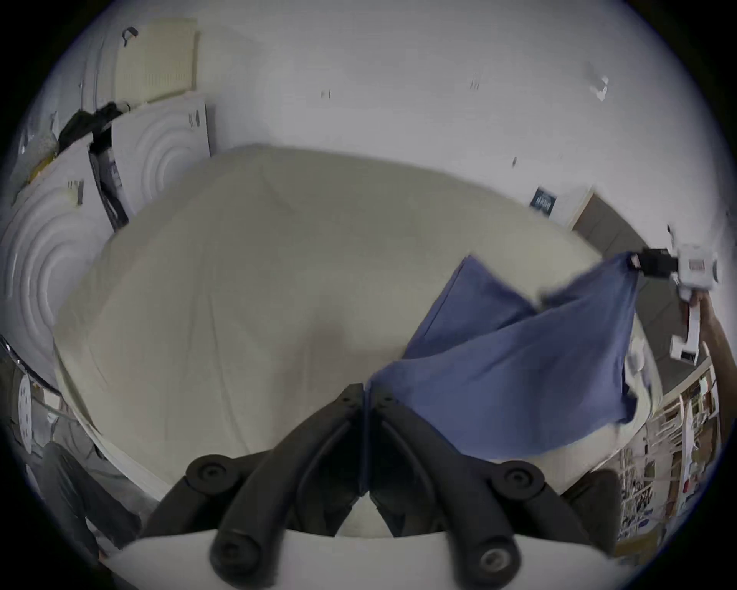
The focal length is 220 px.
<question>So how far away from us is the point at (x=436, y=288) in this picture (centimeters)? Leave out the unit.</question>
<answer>35.3</answer>
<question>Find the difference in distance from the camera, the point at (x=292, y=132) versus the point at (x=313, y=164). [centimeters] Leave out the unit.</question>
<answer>14.8</answer>
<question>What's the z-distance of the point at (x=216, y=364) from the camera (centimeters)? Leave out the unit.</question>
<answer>21.8</answer>
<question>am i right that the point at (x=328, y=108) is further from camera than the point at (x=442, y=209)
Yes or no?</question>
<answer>yes</answer>
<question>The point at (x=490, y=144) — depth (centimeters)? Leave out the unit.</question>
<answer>78.5</answer>
